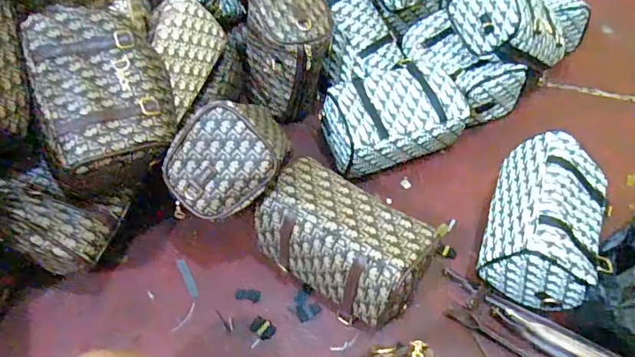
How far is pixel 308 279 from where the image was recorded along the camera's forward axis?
67.0 cm

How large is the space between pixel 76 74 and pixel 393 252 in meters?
0.46

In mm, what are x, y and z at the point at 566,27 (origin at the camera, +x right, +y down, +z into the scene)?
(526, -318, 1030)

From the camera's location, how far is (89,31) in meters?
0.64

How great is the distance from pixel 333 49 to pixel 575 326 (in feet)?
1.91

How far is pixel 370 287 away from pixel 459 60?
55.2 cm

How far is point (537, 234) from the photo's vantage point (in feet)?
2.01

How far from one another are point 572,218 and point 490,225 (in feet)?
0.34

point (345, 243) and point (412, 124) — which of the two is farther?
point (412, 124)

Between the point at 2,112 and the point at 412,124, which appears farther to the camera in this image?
the point at 412,124

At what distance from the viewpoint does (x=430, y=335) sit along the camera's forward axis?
2.219 ft

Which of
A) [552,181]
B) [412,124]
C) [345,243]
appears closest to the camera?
[345,243]

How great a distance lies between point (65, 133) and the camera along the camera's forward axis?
591mm

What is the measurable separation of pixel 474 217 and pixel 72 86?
642mm

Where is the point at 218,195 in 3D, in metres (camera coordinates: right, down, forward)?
(-0.124, 0.022, 0.613)

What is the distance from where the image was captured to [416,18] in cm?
102.1

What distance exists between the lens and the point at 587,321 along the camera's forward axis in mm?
637

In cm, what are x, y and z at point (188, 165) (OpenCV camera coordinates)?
(-16.3, -1.6, 61.4)

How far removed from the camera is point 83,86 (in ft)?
2.04

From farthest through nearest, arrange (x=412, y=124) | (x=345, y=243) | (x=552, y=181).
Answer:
(x=412, y=124)
(x=552, y=181)
(x=345, y=243)

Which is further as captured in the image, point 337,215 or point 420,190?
point 420,190

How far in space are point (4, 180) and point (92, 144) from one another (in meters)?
0.16

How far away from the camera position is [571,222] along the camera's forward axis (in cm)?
65.1
